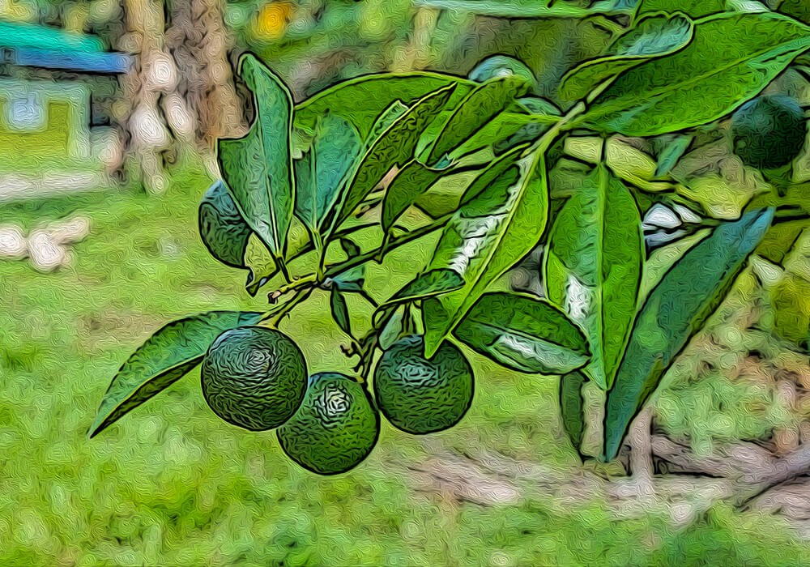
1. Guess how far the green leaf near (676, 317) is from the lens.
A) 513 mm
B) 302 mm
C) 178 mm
A
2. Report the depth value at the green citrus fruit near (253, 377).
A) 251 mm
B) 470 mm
B
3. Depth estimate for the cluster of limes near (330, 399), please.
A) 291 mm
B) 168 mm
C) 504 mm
C
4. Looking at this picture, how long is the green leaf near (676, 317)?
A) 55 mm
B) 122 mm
B
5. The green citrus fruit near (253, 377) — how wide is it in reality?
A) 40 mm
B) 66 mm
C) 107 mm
A
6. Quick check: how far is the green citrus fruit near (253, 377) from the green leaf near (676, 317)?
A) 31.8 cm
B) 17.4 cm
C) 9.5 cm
B
